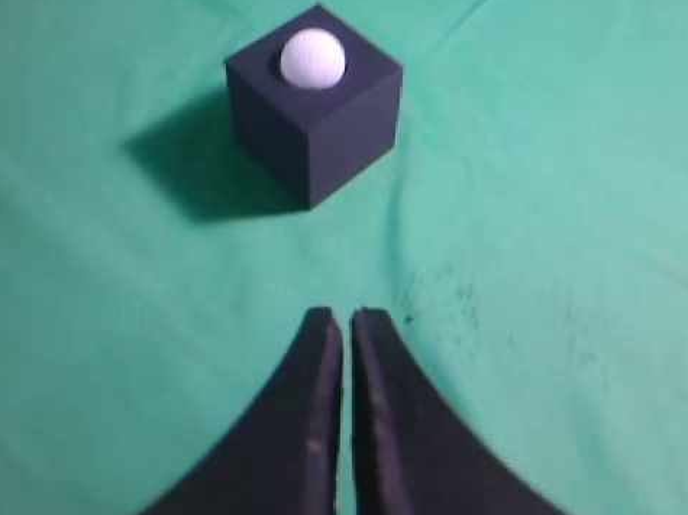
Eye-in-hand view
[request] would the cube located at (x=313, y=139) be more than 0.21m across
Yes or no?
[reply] no
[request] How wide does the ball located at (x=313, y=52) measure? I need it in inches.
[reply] 1.6in
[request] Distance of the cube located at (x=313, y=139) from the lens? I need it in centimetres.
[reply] 42.4cm
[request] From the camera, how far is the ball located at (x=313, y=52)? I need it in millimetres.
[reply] 436mm
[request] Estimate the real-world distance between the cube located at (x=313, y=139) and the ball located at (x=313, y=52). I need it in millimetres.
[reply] 55mm
